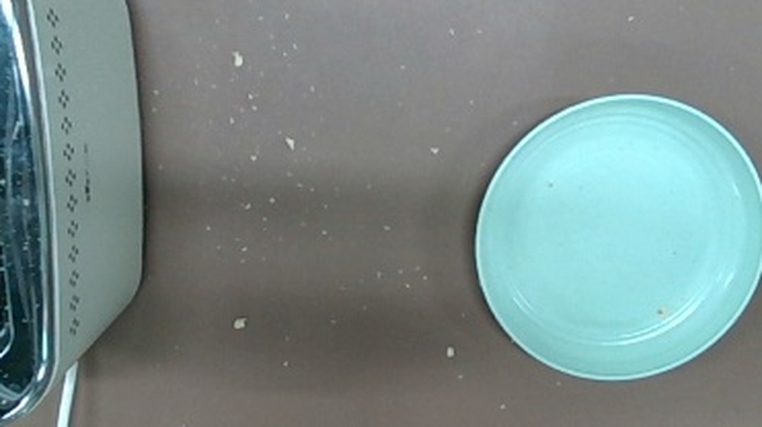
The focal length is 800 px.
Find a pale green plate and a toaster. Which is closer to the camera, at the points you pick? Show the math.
Pale green plate: pixel (625, 235), depth ≈ 55.0 cm
Toaster: pixel (99, 183), depth ≈ 44.3 cm
Depths: 44.3 < 55.0
Answer: toaster
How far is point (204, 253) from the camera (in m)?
0.556
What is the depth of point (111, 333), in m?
0.567
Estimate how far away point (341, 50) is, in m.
0.531
